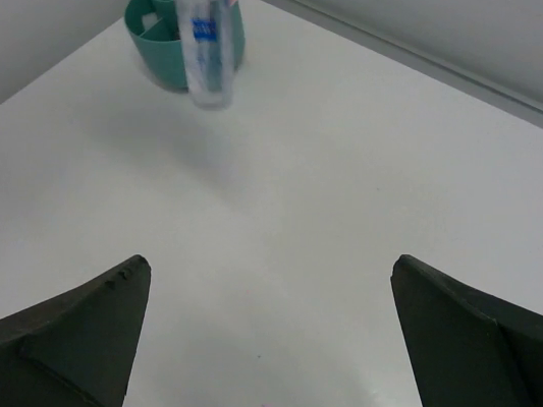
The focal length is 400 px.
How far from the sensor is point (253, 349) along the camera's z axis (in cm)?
38.1

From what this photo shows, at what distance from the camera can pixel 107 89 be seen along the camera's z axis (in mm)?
588

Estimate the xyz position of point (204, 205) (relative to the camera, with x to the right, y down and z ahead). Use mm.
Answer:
(-78, 2, 467)

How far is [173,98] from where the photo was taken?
560 millimetres

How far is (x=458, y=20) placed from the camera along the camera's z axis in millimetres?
521

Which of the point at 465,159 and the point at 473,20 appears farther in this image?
the point at 473,20

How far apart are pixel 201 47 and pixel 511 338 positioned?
228 mm

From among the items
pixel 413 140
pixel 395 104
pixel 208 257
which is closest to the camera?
pixel 208 257

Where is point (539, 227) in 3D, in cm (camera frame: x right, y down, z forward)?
(27.4, 2.5, 40.3)

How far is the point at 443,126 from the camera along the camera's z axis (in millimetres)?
479

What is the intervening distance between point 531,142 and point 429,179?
130mm

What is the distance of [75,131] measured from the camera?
1.815 ft

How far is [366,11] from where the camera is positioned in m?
0.613

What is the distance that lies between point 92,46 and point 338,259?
1.731 feet

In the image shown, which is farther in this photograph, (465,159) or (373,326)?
(465,159)

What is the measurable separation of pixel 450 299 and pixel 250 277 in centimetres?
32.8

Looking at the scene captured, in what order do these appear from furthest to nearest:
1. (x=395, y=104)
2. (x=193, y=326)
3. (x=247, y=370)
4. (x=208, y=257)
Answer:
1. (x=395, y=104)
2. (x=208, y=257)
3. (x=193, y=326)
4. (x=247, y=370)

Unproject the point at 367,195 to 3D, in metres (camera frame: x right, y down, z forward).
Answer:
(0.107, -0.008, 0.446)

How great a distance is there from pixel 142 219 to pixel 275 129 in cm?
19.6

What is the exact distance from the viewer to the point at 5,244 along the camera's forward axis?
1.560 feet

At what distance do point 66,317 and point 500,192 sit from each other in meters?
0.449

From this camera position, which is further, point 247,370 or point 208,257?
point 208,257

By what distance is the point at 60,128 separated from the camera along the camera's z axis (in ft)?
1.835
